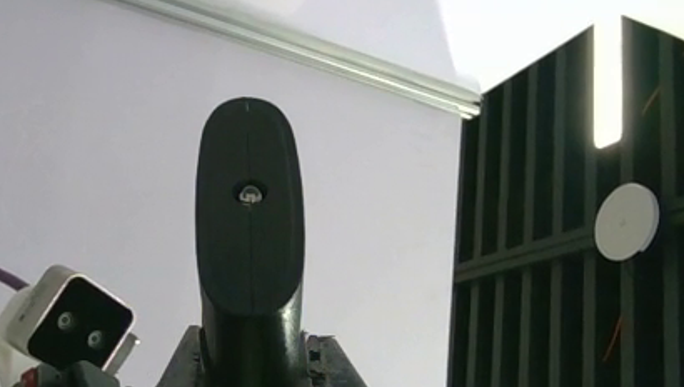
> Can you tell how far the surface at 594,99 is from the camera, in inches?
Roughly 95.3 inches
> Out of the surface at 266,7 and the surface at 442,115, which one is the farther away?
The surface at 442,115
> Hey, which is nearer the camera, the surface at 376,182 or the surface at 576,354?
The surface at 376,182
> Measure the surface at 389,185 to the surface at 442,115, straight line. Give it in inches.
Roughly 6.7 inches
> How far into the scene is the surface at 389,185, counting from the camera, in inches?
Roughly 44.0 inches
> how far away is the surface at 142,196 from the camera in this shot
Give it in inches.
Roughly 36.4 inches
